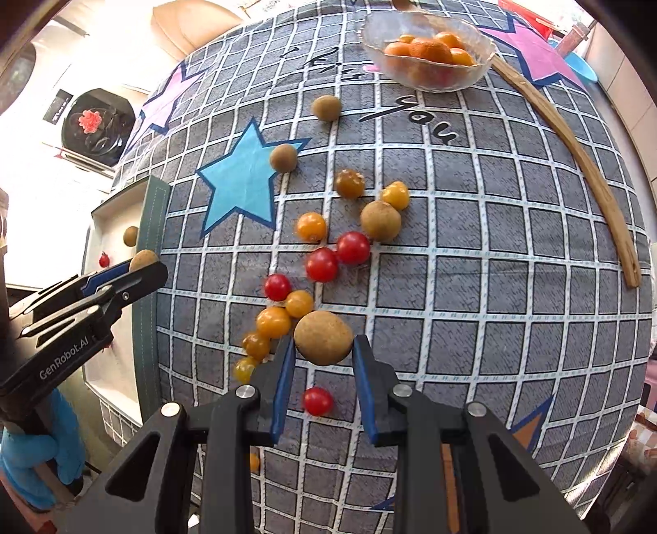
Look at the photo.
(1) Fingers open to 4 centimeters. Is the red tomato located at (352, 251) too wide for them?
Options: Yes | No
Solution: No
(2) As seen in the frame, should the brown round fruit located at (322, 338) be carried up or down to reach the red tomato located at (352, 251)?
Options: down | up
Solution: up
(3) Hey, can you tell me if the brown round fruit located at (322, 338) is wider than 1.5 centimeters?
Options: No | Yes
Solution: Yes
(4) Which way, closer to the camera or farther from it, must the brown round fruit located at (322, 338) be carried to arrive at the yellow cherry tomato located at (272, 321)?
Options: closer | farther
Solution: farther
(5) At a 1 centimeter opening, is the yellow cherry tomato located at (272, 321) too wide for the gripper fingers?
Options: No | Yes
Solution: Yes
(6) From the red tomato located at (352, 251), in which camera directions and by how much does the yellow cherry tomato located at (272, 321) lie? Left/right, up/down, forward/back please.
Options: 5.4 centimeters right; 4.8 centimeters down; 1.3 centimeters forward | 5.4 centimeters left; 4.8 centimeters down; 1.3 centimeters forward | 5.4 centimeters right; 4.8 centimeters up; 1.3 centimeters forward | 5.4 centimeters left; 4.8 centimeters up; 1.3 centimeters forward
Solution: 5.4 centimeters left; 4.8 centimeters down; 1.3 centimeters forward
